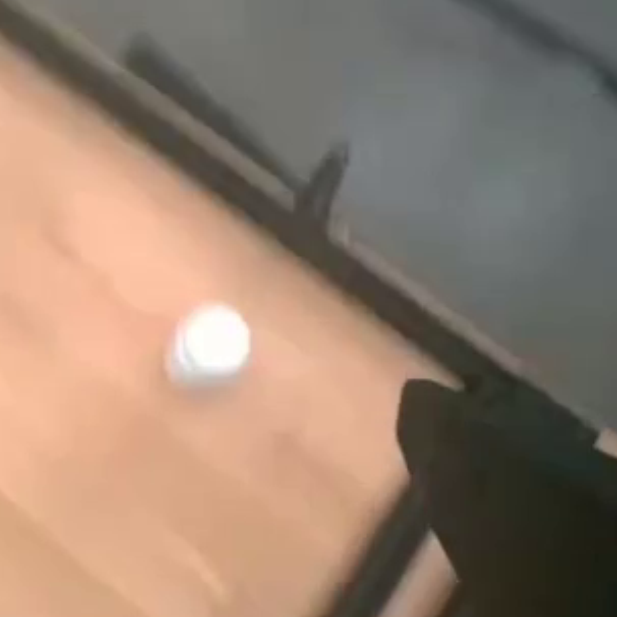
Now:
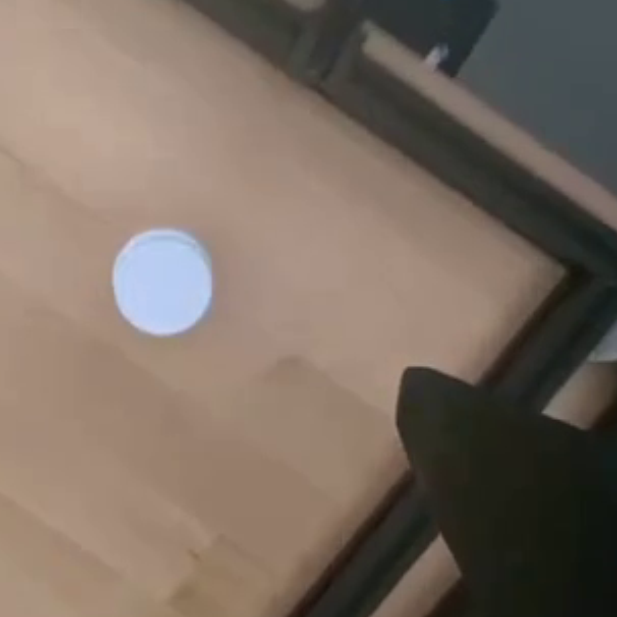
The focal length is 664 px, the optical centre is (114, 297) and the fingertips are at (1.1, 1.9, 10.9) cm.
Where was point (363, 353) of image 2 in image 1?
[340, 433]
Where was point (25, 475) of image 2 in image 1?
[75, 520]
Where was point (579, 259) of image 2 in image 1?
[477, 374]
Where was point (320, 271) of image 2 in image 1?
[307, 372]
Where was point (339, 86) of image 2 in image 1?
[317, 255]
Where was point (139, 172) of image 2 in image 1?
[182, 294]
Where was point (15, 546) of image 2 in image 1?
[59, 587]
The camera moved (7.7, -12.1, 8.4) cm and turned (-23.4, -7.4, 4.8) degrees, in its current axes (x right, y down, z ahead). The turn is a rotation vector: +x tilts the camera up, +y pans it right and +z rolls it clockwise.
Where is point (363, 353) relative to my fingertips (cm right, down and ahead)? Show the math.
Match in image 1: (340, 433)
Lens distortion: small
With the camera's turn undone = (340, 433) rotated by (23.4, 7.4, -4.8) degrees = (443, 133)
Disparity in y = 133 − 353 = -220 px
Pixels from centre = 133 − 297 = -164 px
Depth = (focal length × move down − pixels from centre × move ahead) / disparity = (664 × (-12.1) − (-164) × 8.4) / (-220) = (-8034.4 − (-1377.6)) / (-220) = -6656.8 / (-220) = 30.3 cm
Right of the camera = (x − centre x) × depth / focal length = (363 − 114) × 30.3 / 664 = 11.4 cm
Down from the camera = (y − centre y) × depth / focal length = (353 − 297) × 30.3 / 664 = 2.6 cm
From the fingertips = (right, down, depth) − fingertips = (11.4, 2.6, 30.3) − (1.1, 1.9, 10.9) = (10.3, 0.7, 19.4) cm
Is that point where the fingertips would close? no
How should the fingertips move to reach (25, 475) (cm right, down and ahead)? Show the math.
Match in image 1: (75, 520)
Lens distortion: small
With the camera's turn undone = (75, 520) rotated by (23.4, 7.4, -4.8) degrees = (169, 240)
Disparity in y = 240 − 475 = -235 px
Pixels from centre = 240 − 297 = -57 px
Depth = (focal length × move down − pixels from centre × move ahead) / disparity = (664 × (-12.1) − (-57) × 8.4) / (-235) = (-8034.4 − (-478.8)) / (-235) = -7555.6 / (-235) = 32.2 cm
Right of the camera = (x − centre x) × depth / focal length = (25 − 114) × 32.2 / 664 = -4.3 cm
Down from the camera = (y − centre y) × depth / focal length = (475 − 297) × 32.2 / 664 = 8.6 cm
From the fingertips = (right, down, depth) − fingertips = (-4.3, 8.6, 32.2) − (1.1, 1.9, 10.9) = (-5.4, 6.7, 21.3) cm
Is that point where the fingertips would close? no
